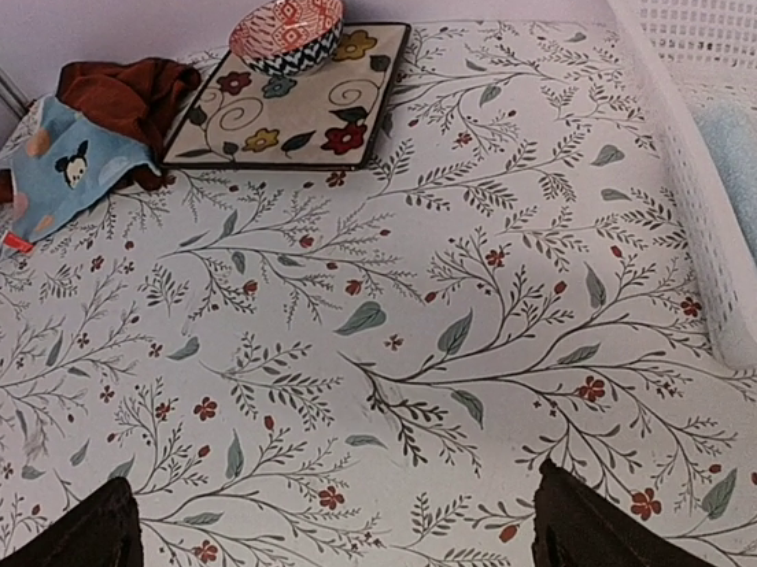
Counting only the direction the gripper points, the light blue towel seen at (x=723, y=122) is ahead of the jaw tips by 170 mm.
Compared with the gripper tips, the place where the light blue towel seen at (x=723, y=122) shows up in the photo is higher.
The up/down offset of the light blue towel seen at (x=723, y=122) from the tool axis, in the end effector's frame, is 79 mm up.
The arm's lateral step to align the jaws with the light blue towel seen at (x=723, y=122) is 249 mm to the right.
